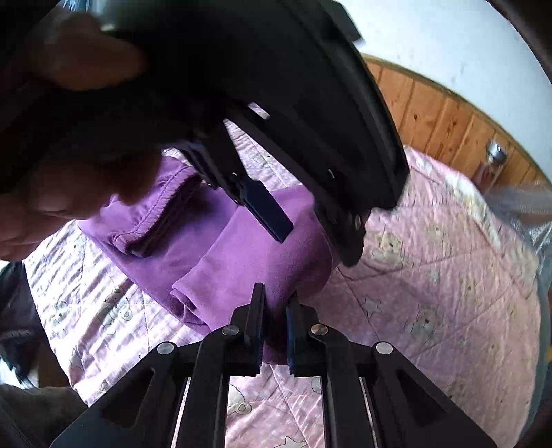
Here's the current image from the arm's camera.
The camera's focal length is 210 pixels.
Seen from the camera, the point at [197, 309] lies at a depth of 18.5 centimetres.
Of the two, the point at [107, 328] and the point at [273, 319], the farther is the point at [107, 328].
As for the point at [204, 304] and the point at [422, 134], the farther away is the point at [422, 134].
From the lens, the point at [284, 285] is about 11.4 centimetres away.
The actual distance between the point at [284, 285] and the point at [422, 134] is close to 59.7 centimetres.
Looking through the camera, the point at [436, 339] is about 17.8 centimetres away.
